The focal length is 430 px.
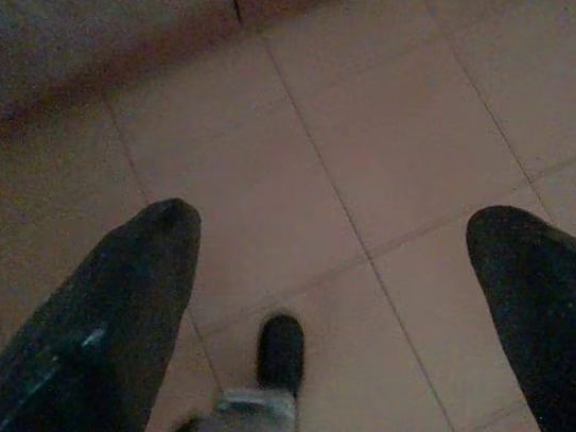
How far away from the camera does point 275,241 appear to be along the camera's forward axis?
68.6 cm

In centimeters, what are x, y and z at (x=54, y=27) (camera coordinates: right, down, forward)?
(-29.3, -23.8, 53.1)

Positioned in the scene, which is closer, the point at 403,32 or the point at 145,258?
the point at 145,258

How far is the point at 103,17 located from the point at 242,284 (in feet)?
1.394

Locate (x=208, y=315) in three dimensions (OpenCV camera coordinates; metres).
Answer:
(-0.124, 0.155, 0.671)

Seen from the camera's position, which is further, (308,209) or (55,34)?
(308,209)

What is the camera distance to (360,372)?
645 millimetres

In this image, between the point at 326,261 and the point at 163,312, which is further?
the point at 326,261

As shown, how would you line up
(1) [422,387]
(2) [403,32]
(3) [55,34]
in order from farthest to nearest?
(2) [403,32] → (1) [422,387] → (3) [55,34]

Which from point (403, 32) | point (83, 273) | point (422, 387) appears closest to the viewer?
point (83, 273)

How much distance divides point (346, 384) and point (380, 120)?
0.426 m

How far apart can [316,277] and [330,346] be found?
106mm

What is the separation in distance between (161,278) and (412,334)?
631 mm

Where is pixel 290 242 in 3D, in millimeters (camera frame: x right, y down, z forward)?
(3, 42, 684)

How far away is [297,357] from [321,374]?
59 mm

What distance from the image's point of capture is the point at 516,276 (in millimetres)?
79

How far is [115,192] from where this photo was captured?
0.718 m

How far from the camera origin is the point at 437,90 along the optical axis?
708 millimetres

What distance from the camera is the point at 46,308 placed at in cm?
6.5

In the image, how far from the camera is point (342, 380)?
64.6cm

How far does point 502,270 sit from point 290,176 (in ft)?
2.045

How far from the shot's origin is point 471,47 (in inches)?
28.43

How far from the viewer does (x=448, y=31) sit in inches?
28.69
